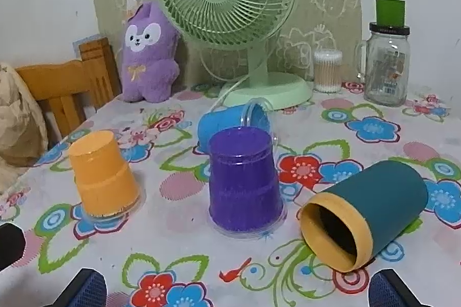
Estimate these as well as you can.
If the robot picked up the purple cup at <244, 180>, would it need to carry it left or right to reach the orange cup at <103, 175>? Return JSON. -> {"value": "left"}
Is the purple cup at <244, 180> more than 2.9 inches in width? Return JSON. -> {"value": false}
